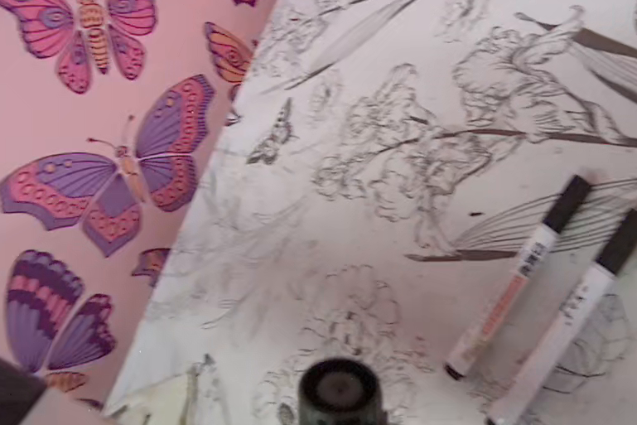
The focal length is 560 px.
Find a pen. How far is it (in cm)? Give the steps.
Pixel: (568, 203)
Endpoints: (450, 376), (583, 179)
Span in pixels = √((583 - 450)² + (376 - 179)²) = 238 px
Real span ≈ 13.6 cm
Depth = focal length × real span / span in pixels = 560 × 13.6 / 238 = 32.0 cm
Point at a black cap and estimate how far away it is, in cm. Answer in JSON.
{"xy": [634, 224], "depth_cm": 29.8}
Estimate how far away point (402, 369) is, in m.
0.384
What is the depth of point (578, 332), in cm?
30.6
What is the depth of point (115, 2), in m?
0.725
